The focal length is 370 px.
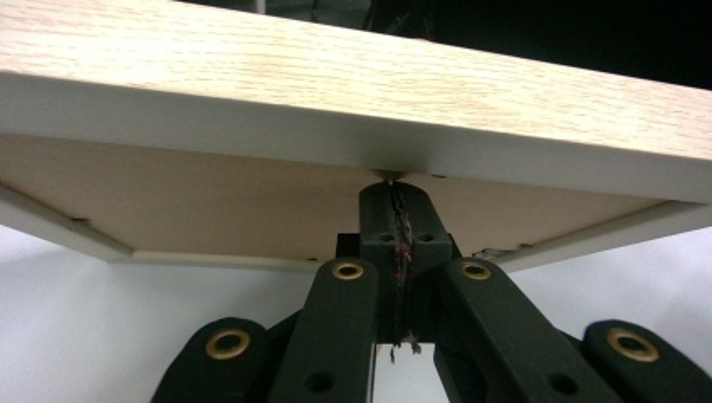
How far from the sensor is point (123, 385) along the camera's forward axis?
189mm

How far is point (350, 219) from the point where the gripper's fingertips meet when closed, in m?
0.06

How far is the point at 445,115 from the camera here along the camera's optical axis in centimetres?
7.4

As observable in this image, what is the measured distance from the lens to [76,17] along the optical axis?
67 mm

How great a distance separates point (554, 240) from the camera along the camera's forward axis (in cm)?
21.5

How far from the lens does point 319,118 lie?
2.80 inches

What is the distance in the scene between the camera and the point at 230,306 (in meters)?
0.23

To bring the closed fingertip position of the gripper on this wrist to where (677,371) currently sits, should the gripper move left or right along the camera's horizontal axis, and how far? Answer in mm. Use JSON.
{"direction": "right", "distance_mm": 37}

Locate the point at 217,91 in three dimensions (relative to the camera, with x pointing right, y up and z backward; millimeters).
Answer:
(-26, 20, -67)

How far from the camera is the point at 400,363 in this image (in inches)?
8.78

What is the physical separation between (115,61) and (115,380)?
0.625 feet

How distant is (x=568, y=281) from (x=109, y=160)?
1.003 feet

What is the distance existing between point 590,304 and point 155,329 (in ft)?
0.98

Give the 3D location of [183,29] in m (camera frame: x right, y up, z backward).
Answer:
(-0.033, 0.033, -0.069)

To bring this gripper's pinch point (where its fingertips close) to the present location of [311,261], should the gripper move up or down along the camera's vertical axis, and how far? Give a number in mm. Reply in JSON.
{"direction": "down", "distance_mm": 33}

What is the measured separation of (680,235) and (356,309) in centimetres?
40.9

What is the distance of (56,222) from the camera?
17.1cm

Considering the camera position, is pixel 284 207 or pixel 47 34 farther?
pixel 284 207

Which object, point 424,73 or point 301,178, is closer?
point 424,73

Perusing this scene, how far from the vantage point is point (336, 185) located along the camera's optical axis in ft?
0.41

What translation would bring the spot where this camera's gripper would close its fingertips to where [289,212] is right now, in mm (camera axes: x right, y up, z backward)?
(-40, 3, -54)

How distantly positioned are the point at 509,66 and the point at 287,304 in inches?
7.66

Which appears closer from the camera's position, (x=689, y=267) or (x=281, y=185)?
(x=281, y=185)

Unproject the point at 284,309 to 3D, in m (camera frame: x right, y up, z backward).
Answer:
(-0.045, -0.068, -0.229)

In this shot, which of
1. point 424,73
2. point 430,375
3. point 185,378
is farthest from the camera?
point 430,375

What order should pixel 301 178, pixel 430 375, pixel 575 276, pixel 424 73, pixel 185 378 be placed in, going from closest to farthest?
pixel 185 378, pixel 424 73, pixel 301 178, pixel 430 375, pixel 575 276

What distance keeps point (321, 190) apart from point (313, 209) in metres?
0.03
